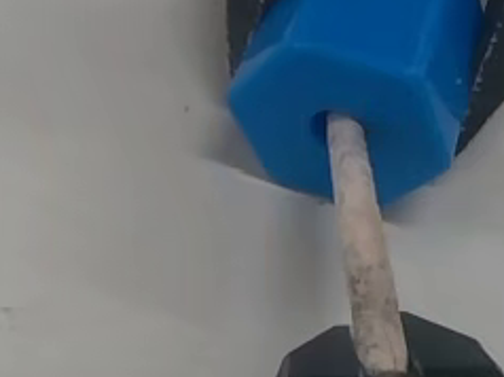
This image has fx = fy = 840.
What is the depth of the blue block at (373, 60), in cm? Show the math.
True span ≈ 3.0 cm
Endpoints: (260, 27), (469, 88)
Apparent span = √((469 − 260)² + (88 − 27)²) = 218 px
Depth = focal length × true span ÷ apparent span = 840 × 3.0 ÷ 218 = 11.6 cm
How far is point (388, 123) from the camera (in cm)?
11.1
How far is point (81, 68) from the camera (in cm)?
13.2
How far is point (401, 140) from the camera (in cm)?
11.3
